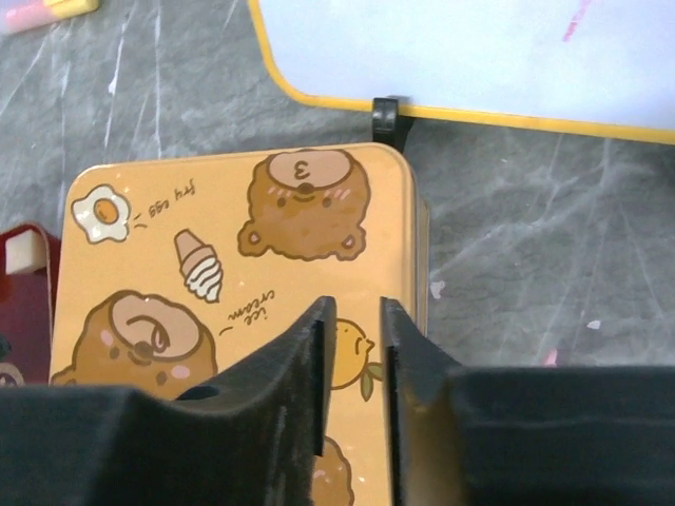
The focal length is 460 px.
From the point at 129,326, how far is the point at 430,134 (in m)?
0.186

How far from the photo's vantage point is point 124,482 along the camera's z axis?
3.9cm

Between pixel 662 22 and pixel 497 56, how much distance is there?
6.2cm

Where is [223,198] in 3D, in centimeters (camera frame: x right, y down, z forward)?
(-5.3, -2.6, 22.0)

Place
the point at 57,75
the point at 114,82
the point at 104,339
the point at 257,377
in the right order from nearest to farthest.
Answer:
the point at 257,377, the point at 104,339, the point at 114,82, the point at 57,75

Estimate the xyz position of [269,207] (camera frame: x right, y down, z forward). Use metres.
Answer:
(-0.030, -0.021, 0.211)

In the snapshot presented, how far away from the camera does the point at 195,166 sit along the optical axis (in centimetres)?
22.7

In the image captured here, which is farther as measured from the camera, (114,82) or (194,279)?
(114,82)

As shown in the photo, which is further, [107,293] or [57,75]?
[57,75]

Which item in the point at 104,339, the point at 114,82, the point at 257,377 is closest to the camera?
the point at 257,377

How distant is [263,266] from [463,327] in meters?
0.104

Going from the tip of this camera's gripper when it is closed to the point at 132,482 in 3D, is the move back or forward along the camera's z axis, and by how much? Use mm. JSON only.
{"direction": "back", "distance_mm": 109}

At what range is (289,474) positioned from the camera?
0.289ft

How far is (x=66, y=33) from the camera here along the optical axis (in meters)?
0.414

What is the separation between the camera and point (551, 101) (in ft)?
0.646

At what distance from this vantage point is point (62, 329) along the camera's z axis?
238mm

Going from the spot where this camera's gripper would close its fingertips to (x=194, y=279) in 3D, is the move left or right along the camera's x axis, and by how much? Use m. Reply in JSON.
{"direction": "left", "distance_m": 0.073}

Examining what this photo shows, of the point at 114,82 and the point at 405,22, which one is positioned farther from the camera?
the point at 114,82

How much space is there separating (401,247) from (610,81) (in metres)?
0.111

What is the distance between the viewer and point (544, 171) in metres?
0.225

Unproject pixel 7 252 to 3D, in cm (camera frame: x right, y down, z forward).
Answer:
(-24.3, 0.0, 35.7)

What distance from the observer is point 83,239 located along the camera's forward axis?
0.243m

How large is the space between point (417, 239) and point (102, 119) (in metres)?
0.297

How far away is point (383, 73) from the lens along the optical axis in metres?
0.228

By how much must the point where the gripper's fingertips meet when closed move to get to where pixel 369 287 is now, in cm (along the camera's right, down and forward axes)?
(0.7, -0.4, 4.0)

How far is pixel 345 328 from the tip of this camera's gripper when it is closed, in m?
0.041

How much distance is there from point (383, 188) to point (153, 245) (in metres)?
0.119
